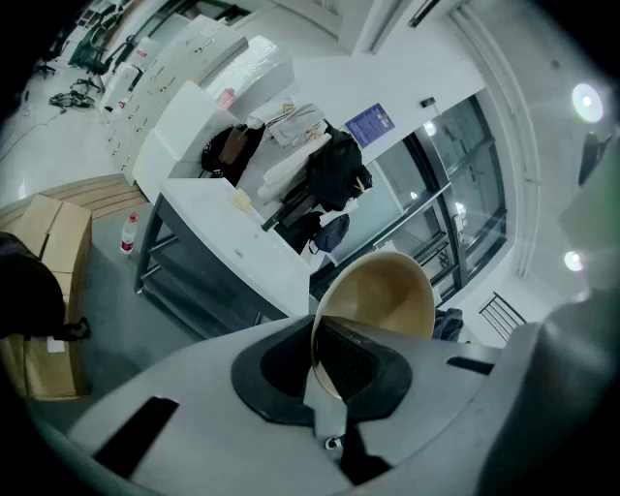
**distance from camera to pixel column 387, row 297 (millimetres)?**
133 mm

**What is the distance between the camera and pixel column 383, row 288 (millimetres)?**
132 mm

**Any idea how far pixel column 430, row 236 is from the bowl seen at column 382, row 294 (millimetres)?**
2560 mm

